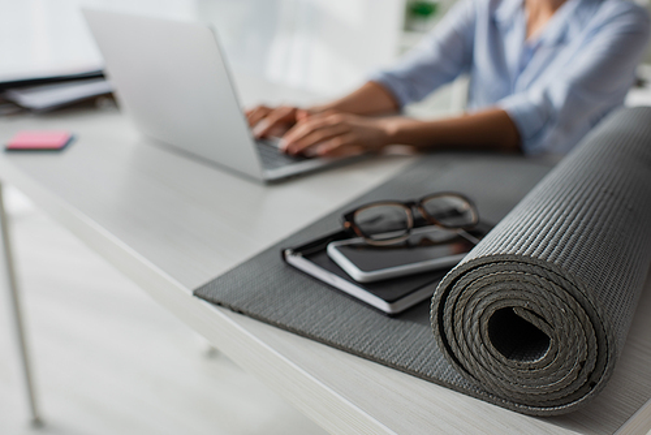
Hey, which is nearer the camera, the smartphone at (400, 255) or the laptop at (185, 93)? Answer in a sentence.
Comparing how far the smartphone at (400, 255) and the laptop at (185, 93) are from the camera, the nearer is the smartphone.

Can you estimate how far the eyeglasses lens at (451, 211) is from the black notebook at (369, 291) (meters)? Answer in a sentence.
The actual distance between the black notebook at (369, 291) and the eyeglasses lens at (451, 211) is close to 0.166 m.

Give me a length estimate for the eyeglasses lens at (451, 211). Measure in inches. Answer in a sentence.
The length of the eyeglasses lens at (451, 211) is about 2.3 in.

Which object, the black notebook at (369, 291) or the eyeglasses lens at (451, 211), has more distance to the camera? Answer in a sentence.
Of the pair the black notebook at (369, 291) and the eyeglasses lens at (451, 211), the one farther out is the eyeglasses lens.

